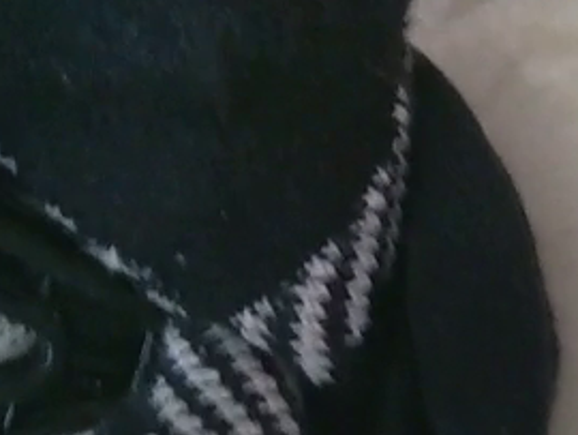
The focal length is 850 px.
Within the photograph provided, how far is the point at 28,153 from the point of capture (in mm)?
84

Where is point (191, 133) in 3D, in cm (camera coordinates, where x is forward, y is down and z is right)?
(8.1, -0.7, -0.9)

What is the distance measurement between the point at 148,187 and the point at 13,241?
0.017 metres

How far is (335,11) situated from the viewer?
8.1cm

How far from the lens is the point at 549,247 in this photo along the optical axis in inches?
4.11

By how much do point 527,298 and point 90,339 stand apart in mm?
51

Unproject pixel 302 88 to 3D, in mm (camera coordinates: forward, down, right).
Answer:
(82, -12, 2)

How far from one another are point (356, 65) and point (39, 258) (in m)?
0.039

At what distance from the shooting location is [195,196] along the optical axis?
0.083 metres

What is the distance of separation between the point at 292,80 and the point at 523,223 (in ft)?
0.121

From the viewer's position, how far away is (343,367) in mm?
94

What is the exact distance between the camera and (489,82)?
0.110 meters

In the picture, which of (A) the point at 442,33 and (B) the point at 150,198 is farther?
(A) the point at 442,33

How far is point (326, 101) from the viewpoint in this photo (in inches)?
3.28

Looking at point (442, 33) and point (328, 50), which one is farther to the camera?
point (442, 33)

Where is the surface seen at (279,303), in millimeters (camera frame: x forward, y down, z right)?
(90, 9, -1)

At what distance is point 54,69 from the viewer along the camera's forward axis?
0.262ft

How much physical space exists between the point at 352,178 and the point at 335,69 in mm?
11

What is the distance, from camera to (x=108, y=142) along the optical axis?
82 mm

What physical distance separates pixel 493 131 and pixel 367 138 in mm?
29

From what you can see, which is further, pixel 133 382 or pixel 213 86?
pixel 133 382
